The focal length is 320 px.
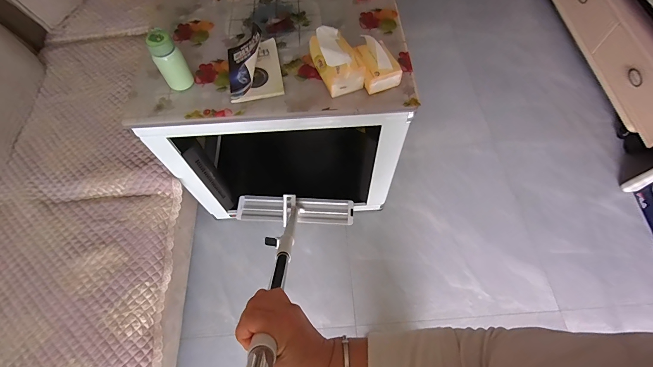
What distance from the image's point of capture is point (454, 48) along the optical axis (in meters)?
1.91

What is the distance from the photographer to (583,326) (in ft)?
3.96

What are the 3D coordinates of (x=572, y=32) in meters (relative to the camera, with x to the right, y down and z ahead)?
(1.489, -0.918, 1.926)

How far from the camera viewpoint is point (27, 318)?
87.3cm

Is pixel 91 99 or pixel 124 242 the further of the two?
pixel 91 99

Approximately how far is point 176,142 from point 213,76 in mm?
239

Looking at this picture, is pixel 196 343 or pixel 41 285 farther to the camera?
pixel 196 343

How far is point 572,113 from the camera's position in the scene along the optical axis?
1679 mm

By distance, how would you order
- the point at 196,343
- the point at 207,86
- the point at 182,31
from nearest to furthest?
the point at 207,86, the point at 182,31, the point at 196,343

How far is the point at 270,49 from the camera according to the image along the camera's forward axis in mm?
946

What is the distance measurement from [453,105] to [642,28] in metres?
0.87

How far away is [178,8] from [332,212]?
3.084 feet

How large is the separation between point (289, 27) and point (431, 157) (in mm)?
897

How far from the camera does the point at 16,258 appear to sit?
0.95m

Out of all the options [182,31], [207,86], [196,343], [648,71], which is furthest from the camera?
[648,71]

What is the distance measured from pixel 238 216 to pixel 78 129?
2.216 feet

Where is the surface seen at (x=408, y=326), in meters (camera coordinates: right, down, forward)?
(0.320, 0.559, 1.241)

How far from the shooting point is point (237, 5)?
1086 millimetres

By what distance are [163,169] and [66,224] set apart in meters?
0.33

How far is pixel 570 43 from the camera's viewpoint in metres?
1.89

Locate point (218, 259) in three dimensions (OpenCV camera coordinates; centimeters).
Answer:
(-46.5, 32.7, 137.1)

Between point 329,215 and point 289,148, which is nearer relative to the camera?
point 329,215

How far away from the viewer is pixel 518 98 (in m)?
1.82
